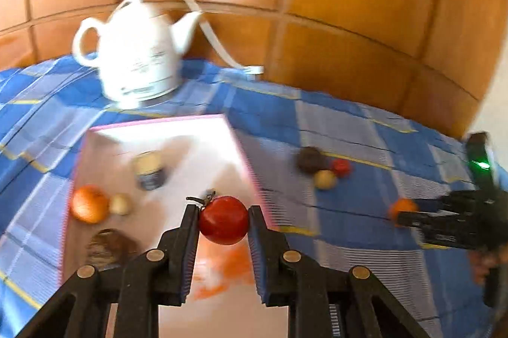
**Question:** Reading the picture upward from its lower edge, which comes last, the red tomato near (224, 218) or the white electric kettle near (141, 48)? Return JSON.
**Answer:** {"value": "the white electric kettle"}

**Question:** Which direction, left or right as seen in the image, should the orange near (89, 205) be nudged to get it farther from the red tomato near (224, 218)? Return JSON.
**Answer:** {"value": "left"}

**Question:** Trading the positions of the orange near (89, 205) and the red tomato near (224, 218), which of them, the orange near (89, 205) or the red tomato near (224, 218), moves to the right? Return JSON.
**Answer:** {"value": "the orange"}

**Question:** Say the white electric kettle near (141, 48) is blown leftward. Does it drift toward the middle or the edge of the image? Return JSON.
**Answer:** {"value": "the edge"}

**Question:** Relative to the tan round fruit near (324, 180), does the red tomato near (224, 218) belong to the foreground or the background of the shot? Return JSON.
**Answer:** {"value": "the foreground"}

**Question:** In top-left-origin pixel coordinates, is the y of the tan round fruit near (324, 180) minus the y of the white electric kettle near (141, 48) positive or negative? Return JSON.
**Answer:** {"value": "positive"}

